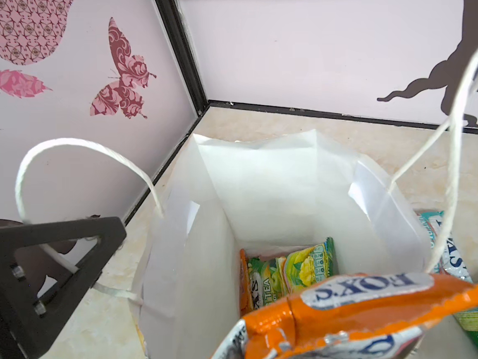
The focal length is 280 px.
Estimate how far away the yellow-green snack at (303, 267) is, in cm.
34.1
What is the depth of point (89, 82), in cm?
51.8
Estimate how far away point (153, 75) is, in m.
0.644
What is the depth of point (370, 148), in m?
0.558
